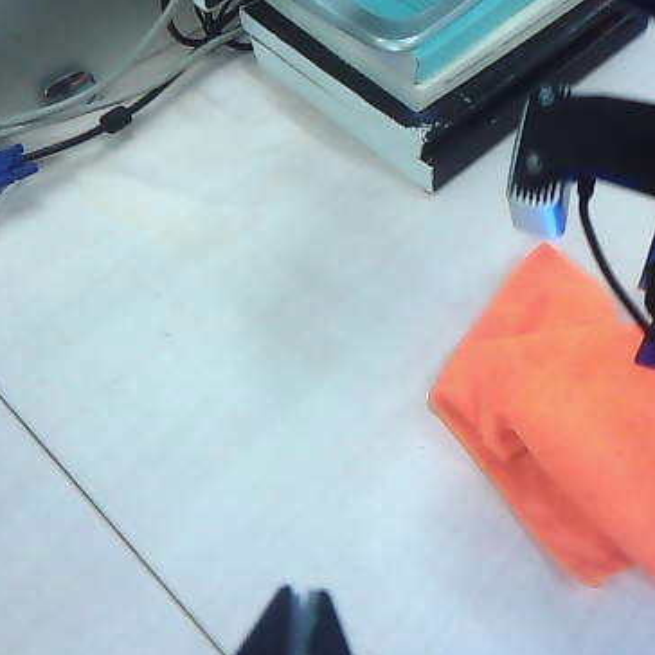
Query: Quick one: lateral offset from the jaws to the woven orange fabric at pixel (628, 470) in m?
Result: Best guess: 0.157 meters right.
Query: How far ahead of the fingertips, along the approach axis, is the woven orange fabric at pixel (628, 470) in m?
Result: Approximately 0.318 meters.
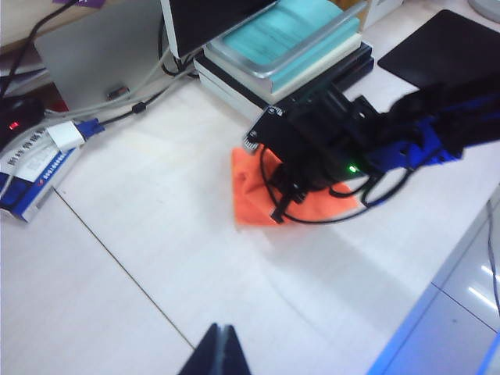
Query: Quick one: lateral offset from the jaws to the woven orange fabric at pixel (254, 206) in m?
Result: Best guess: 0.002 meters right.
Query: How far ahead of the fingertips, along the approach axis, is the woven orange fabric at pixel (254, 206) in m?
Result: Approximately 0.369 meters.
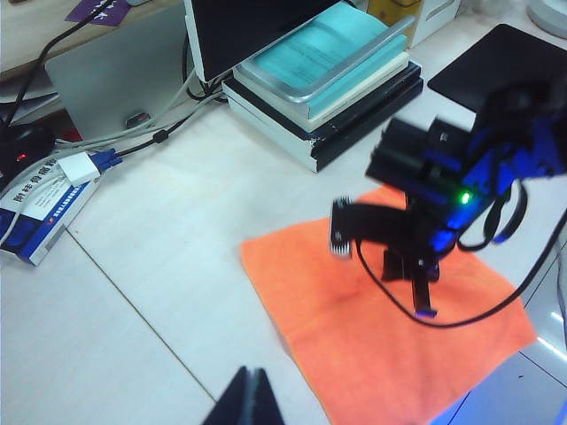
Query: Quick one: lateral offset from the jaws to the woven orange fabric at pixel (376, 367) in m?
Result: Best guess: 0.105 meters right.
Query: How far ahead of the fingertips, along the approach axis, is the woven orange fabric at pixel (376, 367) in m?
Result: Approximately 0.256 meters.
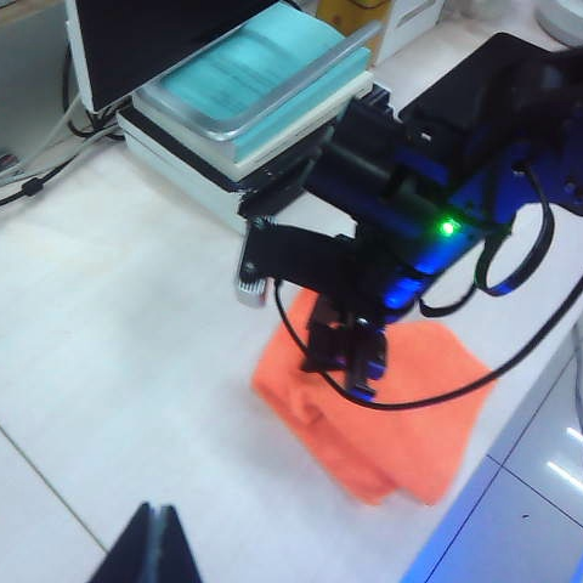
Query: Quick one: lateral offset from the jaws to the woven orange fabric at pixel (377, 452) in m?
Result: Best guess: 0.153 meters right.
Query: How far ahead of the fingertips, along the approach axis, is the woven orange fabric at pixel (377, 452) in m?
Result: Approximately 0.295 meters.
